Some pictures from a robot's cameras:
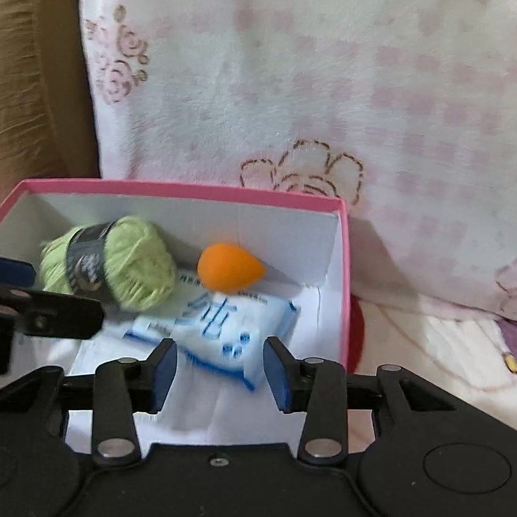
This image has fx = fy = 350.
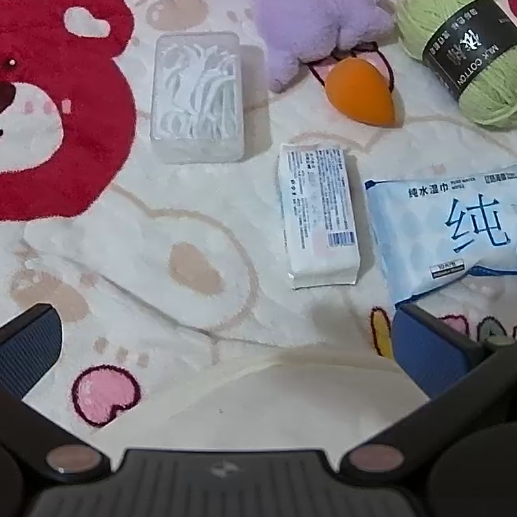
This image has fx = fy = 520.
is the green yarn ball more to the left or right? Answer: right
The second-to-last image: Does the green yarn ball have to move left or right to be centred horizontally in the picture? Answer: right
